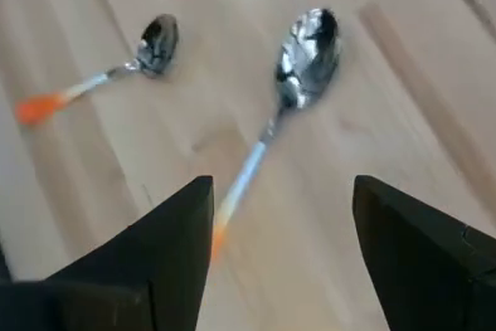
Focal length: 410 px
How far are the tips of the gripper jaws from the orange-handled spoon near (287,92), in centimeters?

11.2 cm.

